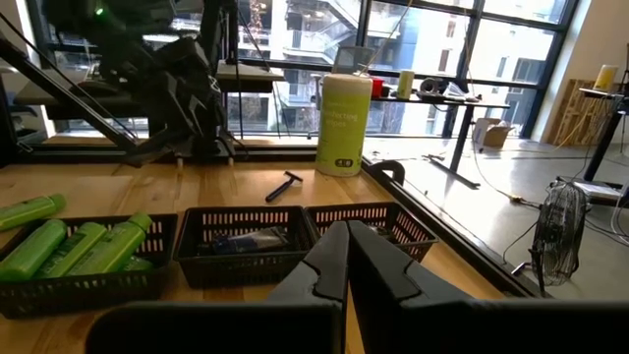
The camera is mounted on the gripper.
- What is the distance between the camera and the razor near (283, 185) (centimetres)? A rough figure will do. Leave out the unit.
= 62
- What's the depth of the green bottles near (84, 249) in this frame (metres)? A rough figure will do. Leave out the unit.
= 0.33
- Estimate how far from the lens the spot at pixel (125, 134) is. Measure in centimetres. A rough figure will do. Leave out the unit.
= 65
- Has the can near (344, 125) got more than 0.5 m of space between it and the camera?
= yes
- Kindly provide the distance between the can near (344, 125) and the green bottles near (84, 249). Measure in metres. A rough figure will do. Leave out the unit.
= 0.48
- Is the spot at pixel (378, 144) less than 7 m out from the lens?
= yes
